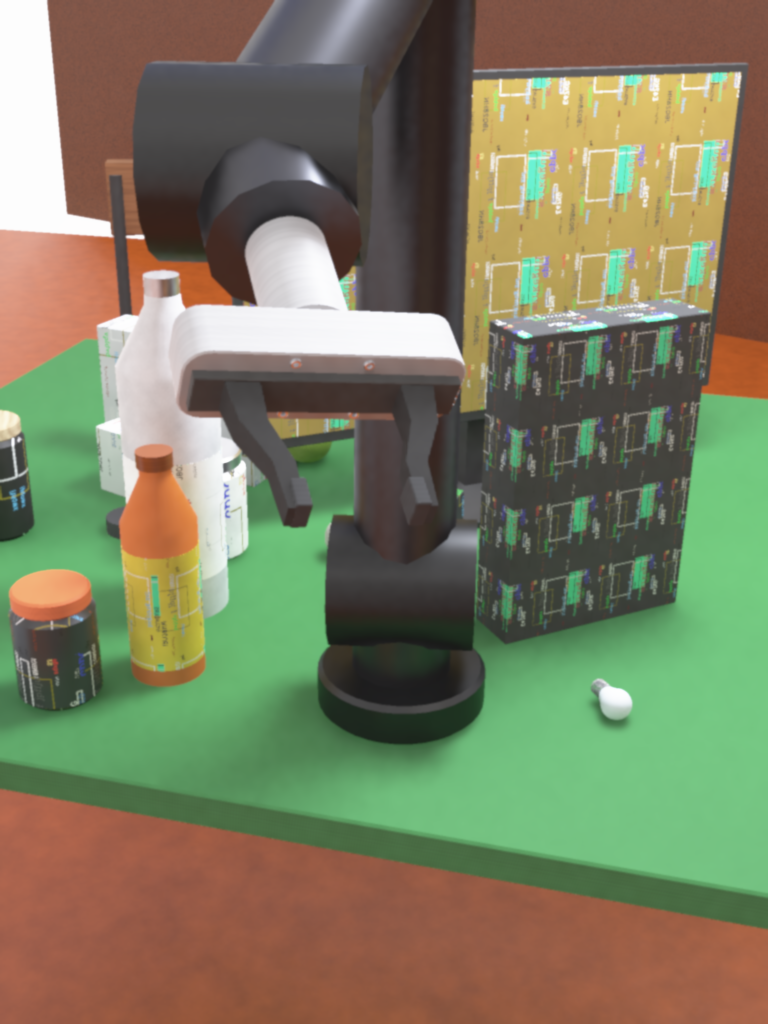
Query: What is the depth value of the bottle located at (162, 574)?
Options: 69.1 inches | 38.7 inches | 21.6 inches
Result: 38.7 inches
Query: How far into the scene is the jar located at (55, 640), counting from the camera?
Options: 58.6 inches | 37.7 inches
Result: 37.7 inches
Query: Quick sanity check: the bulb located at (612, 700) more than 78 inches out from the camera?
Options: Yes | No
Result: No
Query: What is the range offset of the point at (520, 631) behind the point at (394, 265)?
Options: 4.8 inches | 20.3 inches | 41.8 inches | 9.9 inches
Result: 9.9 inches
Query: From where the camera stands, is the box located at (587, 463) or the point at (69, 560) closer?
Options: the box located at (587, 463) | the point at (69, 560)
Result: the box located at (587, 463)
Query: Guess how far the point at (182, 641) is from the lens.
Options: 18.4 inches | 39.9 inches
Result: 39.9 inches
